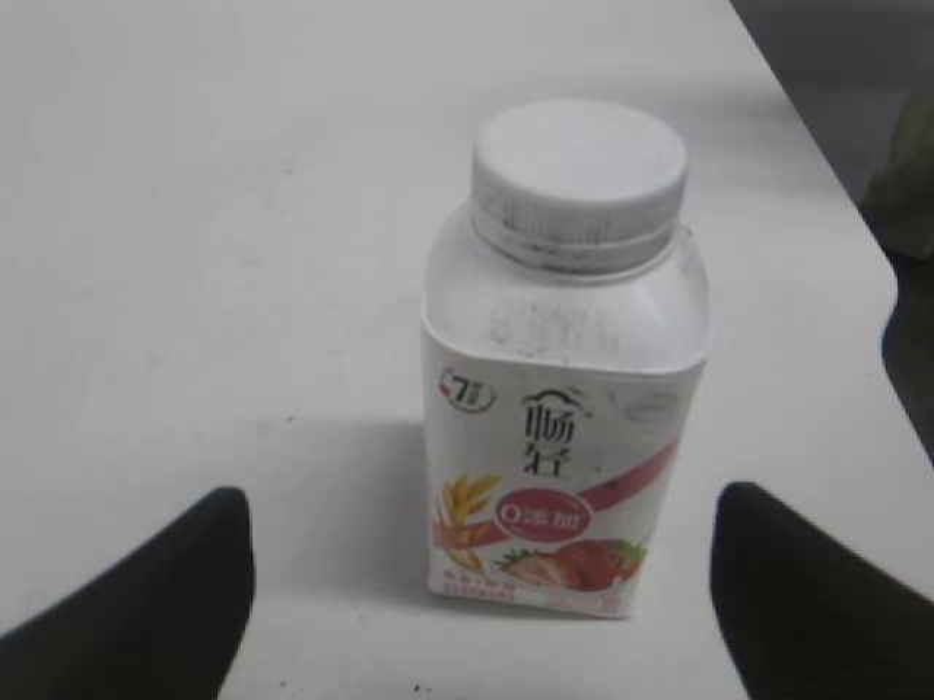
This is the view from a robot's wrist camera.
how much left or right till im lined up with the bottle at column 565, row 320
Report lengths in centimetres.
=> 1.5 centimetres right
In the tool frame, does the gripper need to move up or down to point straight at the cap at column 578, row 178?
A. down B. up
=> B
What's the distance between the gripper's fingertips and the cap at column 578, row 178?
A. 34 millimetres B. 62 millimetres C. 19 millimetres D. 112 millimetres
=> B
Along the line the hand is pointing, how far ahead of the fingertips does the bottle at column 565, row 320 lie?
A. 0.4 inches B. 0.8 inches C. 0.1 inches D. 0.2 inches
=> B
